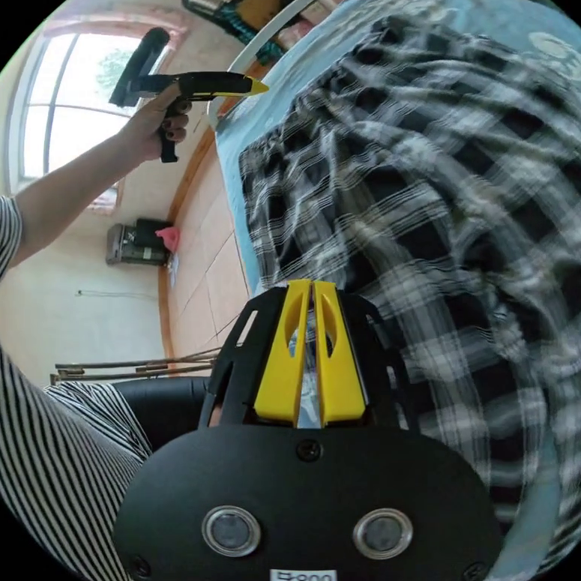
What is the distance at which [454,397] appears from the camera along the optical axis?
0.310ft

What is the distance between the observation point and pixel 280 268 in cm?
20.2

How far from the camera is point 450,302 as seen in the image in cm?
10.1

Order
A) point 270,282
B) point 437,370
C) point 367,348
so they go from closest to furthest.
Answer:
1. point 367,348
2. point 437,370
3. point 270,282

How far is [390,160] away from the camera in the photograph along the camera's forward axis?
126mm

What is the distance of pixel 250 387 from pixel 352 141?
0.189 meters

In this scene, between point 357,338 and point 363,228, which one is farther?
point 363,228

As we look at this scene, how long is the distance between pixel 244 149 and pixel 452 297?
0.269 meters

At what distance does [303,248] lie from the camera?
182mm

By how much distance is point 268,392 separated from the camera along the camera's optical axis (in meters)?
0.064

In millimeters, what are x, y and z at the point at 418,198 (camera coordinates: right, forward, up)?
(83, 114, 61)

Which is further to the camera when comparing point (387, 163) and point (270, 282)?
point (270, 282)

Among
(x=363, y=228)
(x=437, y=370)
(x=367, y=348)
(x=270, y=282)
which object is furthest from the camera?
(x=270, y=282)

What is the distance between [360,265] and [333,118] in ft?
0.480

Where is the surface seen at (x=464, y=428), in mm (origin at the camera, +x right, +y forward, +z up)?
(107, 86, -88)

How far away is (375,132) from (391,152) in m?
0.026

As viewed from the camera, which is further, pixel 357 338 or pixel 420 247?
pixel 420 247

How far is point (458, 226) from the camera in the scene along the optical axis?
96 millimetres

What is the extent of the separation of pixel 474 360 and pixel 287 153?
24.1 centimetres

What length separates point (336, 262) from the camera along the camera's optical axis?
0.157m

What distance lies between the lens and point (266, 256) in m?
0.213

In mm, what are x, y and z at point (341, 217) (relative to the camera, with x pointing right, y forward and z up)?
(38, 151, 56)

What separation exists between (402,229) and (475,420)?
0.440ft
